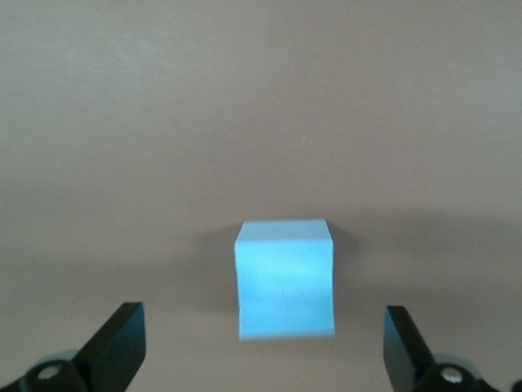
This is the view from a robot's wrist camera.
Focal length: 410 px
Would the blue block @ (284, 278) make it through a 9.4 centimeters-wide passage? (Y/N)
Y

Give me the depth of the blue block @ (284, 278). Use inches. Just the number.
9.9

